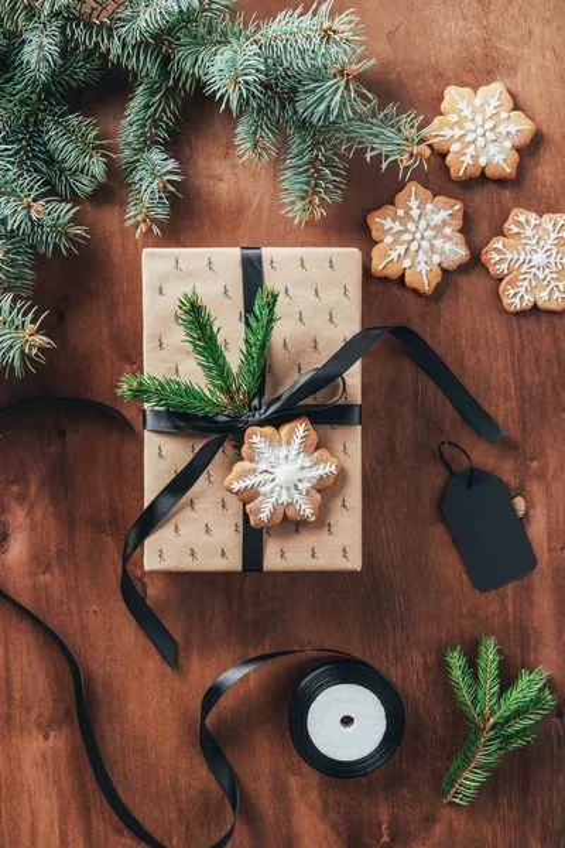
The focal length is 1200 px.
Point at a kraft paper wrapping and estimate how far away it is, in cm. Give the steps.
Position in the image: (290, 355)
Edge pixels: (239, 570), (264, 248)
Apparent size = √((264 - 239)² + (570 - 248)²) = 323 px
True size ≈ 20.7 cm
Distance from the camera = focal length × true size / apparent size = 1200 × 20.7 / 323 = 76.9 cm
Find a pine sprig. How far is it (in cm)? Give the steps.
Position in the image: (490, 717)
Edge pixels: (466, 803), (495, 639)
Apparent size = √((495 - 466)² + (803 - 639)²) = 167 px
True size ≈ 11.3 cm
Distance from the camera = focal length × true size / apparent size = 1200 × 11.3 / 167 = 81.2 cm
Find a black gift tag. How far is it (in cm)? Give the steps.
Position in the image: (485, 526)
Edge pixels: (448, 441), (509, 581)
Apparent size = √((509 - 448)² + (581 - 441)²) = 153 px
True size ≈ 10.7 cm
Distance from the camera = focal length × true size / apparent size = 1200 × 10.7 / 153 = 83.9 cm
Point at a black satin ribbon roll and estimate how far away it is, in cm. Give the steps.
Position in the image: (331, 684)
Edge pixels: (343, 776), (348, 660)
Apparent size = √((348 - 343)² + (776 - 660)²) = 116 px
True size ≈ 7.9 cm
Distance from the camera = focal length × true size / apparent size = 1200 × 7.9 / 116 = 81.7 cm
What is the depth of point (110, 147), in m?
0.83
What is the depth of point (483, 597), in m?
0.85
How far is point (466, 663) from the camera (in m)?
0.84
